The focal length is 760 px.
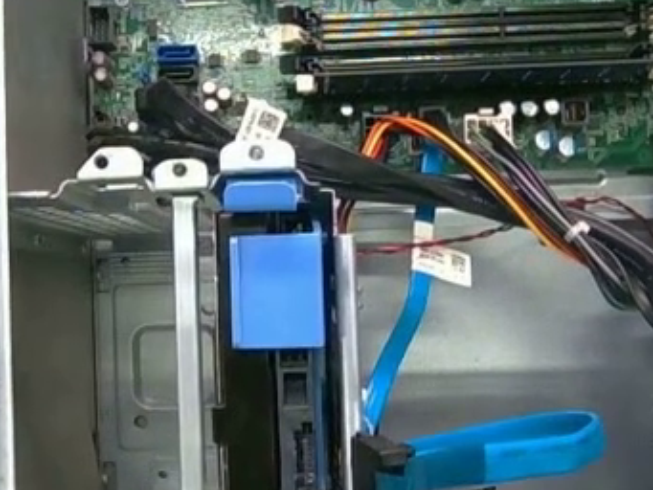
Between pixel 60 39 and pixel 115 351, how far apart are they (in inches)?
5.23

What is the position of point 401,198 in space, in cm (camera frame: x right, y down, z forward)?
(2.6, -1.6, 26.8)

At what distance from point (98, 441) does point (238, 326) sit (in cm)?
17.9

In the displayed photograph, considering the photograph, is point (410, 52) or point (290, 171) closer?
point (290, 171)

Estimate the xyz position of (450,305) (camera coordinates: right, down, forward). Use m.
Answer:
(0.054, 0.027, 0.338)

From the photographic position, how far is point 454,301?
33.8 cm

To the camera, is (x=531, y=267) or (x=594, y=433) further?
(x=531, y=267)

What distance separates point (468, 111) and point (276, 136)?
0.103 m

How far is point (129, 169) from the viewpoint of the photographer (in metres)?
0.175

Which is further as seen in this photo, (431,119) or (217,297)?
(431,119)

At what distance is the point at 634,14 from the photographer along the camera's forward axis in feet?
1.044

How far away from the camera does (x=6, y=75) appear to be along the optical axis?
6.64 inches

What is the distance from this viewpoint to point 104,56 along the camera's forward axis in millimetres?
310

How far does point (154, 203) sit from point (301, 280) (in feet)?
0.174

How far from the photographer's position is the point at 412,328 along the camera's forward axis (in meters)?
0.267

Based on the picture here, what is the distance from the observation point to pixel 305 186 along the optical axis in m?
0.181

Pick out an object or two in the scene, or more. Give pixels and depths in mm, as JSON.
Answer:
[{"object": "drive cage", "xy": [138, 364], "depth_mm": 325}, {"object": "disk", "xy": [276, 282], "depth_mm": 175}]

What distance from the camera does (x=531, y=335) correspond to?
33.8 cm
